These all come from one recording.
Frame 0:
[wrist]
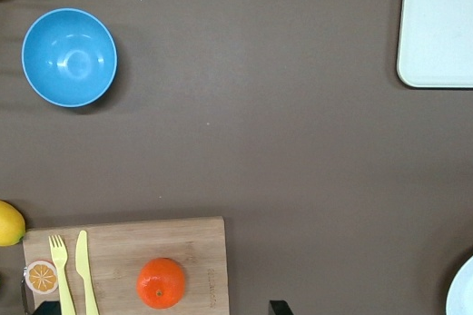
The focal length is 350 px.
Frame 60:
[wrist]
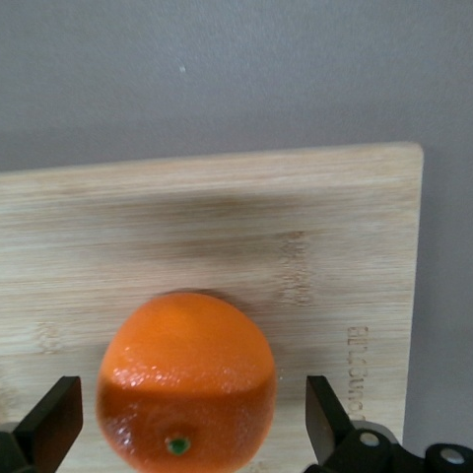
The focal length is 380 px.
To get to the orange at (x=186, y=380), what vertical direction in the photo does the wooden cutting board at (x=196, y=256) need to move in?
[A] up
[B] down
B
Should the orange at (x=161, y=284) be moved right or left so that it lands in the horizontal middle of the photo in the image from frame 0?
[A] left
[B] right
B
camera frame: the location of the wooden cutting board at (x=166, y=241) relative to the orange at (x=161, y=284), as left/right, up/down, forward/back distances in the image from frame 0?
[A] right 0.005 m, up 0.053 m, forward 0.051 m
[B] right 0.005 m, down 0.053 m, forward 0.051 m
A
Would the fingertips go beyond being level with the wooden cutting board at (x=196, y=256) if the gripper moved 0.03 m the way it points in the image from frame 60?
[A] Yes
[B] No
A
